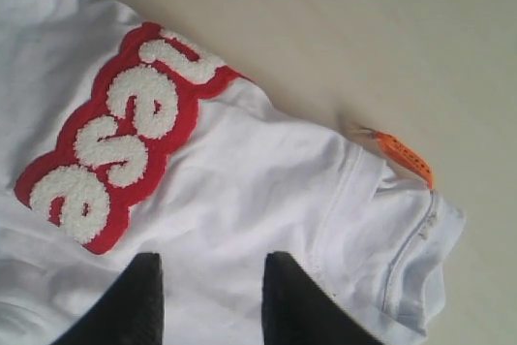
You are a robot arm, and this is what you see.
Measuring each object's horizontal distance from the right edge of the image, which is closer, the tag seen at <406, 159> or the lettering?
Answer: The tag.
If the picture were rotated 90 degrees to the right, would the lettering sit below or above the tag seen at <406, 159>?
Answer: Above.
